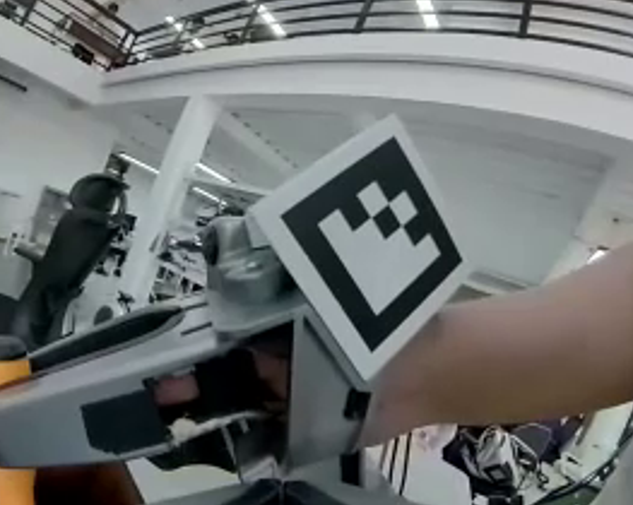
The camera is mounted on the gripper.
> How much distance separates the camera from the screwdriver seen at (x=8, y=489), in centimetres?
Roughly 9.1 cm
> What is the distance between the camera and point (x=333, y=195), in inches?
Roughly 4.3 in
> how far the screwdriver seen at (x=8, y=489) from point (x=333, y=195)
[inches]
Roughly 6.3 in
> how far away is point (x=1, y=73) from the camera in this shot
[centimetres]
Roughly 355.2 cm
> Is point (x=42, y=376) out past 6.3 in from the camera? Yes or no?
No
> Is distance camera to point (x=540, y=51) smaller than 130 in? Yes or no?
Yes
